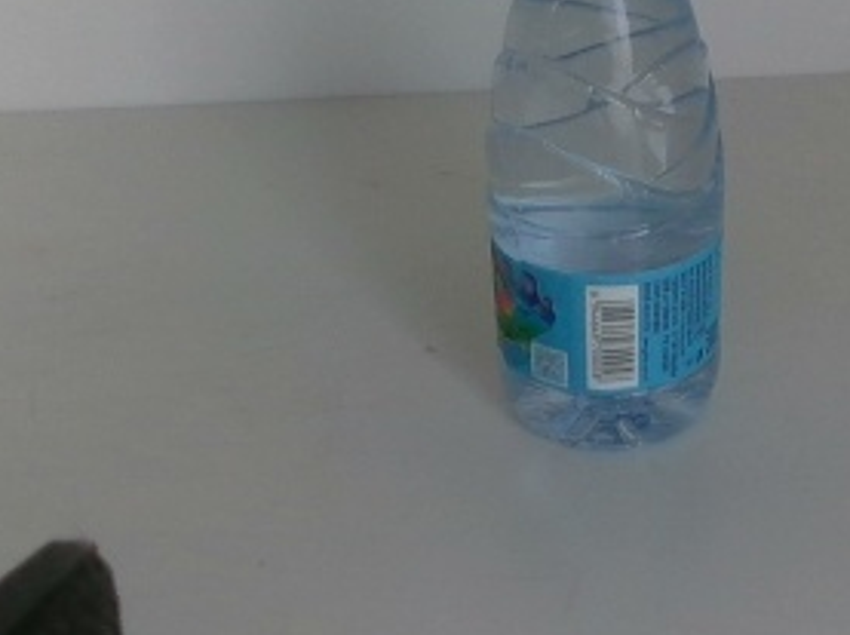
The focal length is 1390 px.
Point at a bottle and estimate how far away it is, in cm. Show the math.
Position in the image: (602, 142)
Edge pixels: (486, 146), (719, 136)
Apparent size = sqrt((719 - 486)**2 + (146 - 136)**2) = 233 px
Real size ~ 6.2 cm
Depth = focal length * real size / apparent size = 1390 * 6.2 / 233 = 37.0 cm
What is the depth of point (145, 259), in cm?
52.4
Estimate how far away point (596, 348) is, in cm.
37.9
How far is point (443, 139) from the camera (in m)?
0.609
